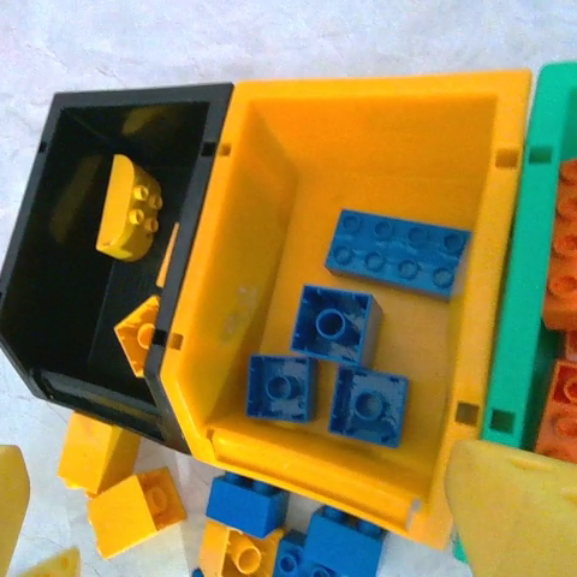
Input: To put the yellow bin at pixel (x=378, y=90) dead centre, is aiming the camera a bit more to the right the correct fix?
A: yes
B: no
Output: A
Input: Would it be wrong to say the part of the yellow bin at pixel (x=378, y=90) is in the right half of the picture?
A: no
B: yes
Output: A
